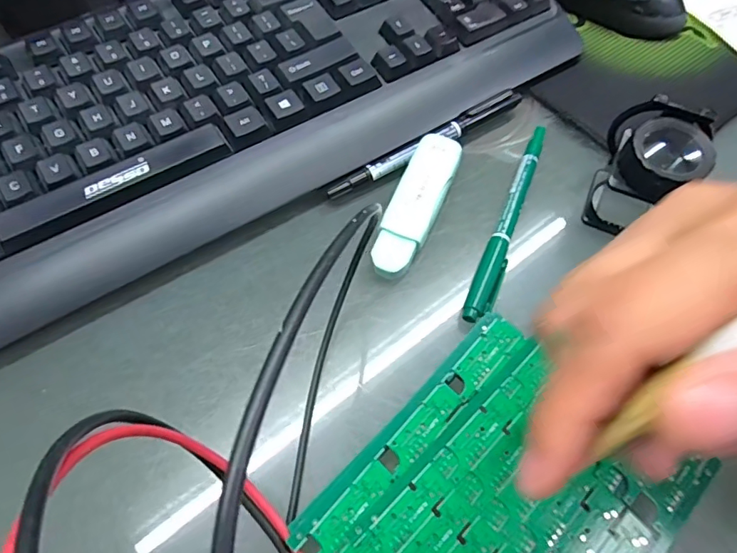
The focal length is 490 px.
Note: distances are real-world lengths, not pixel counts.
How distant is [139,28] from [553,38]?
260 millimetres

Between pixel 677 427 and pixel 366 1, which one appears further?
pixel 366 1

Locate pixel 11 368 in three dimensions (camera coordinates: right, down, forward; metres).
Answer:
(-0.165, 0.042, 0.228)

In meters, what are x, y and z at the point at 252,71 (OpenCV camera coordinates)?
(-0.065, -0.115, 0.277)

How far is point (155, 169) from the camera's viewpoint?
246 mm

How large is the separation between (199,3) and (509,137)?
0.204 metres

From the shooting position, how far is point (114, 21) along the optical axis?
28.0cm

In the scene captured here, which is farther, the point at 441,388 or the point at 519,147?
the point at 519,147

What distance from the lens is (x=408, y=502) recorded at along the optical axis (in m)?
0.191

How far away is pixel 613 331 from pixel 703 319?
0.70 inches

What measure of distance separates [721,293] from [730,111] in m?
0.311

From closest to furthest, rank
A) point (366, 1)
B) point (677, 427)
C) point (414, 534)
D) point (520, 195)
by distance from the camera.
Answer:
point (677, 427), point (414, 534), point (520, 195), point (366, 1)

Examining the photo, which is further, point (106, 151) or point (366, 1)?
point (366, 1)

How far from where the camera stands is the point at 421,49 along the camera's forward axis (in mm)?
298

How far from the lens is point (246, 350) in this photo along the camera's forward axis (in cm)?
23.2

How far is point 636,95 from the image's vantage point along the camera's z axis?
329 millimetres

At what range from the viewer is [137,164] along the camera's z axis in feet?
0.801

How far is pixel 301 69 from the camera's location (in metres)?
0.282

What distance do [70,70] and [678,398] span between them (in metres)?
0.307

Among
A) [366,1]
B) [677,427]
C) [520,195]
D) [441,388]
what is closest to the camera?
[677,427]

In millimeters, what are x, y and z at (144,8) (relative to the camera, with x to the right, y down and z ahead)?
(-131, -156, 287)

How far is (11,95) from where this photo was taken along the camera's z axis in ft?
0.831

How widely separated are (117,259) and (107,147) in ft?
0.186
